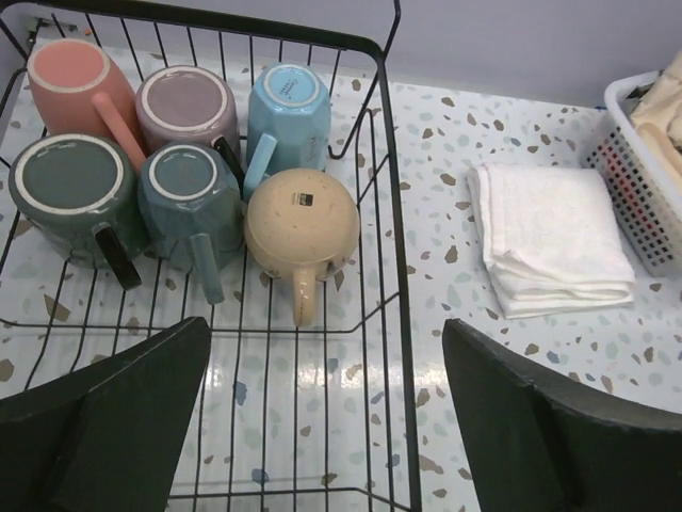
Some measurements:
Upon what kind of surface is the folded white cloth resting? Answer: The cloth is resting on a pale, speckled surface.
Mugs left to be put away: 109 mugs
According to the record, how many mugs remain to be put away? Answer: 109 mugs
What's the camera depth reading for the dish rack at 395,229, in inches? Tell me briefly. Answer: Its depth is about 11.9 inches.
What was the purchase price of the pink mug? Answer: The price of the pink mug cannot be determined from the photo.
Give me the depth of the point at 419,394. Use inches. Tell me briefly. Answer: It's roughly 16.1 inches from the lens.
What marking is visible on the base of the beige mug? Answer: A small, dark, rectangular mark is visible on its base.
